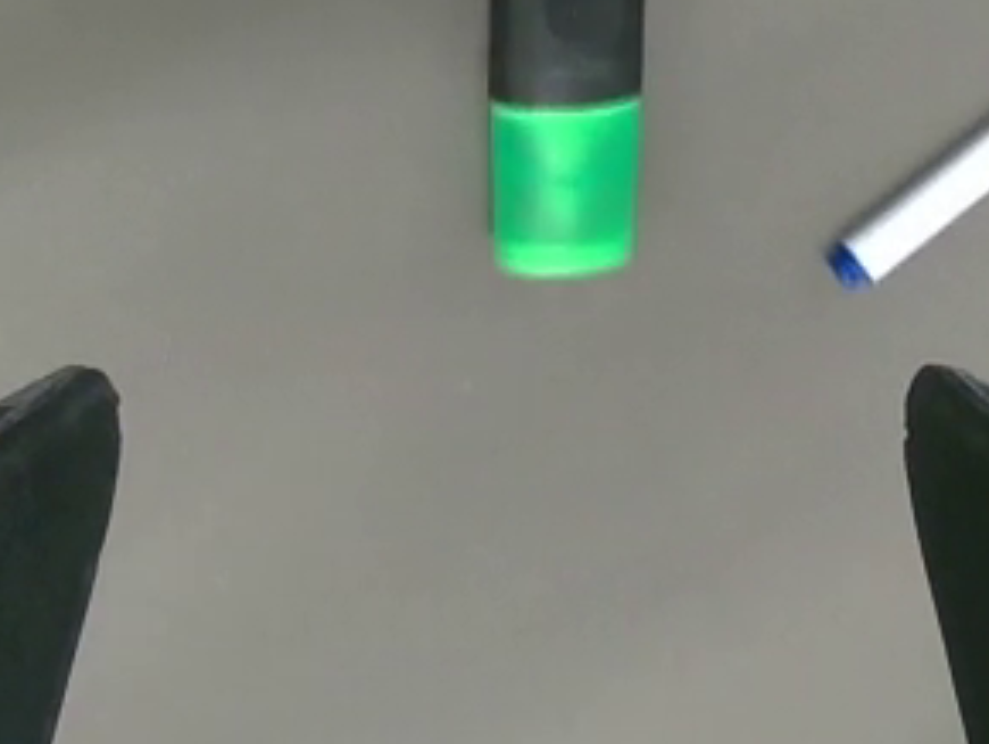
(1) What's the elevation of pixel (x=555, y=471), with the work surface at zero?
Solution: It's 0.0 centimeters up.
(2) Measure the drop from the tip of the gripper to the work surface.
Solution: The tips are 10.0 centimeters up.
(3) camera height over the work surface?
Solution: The camera is at 21.9 centimeters.
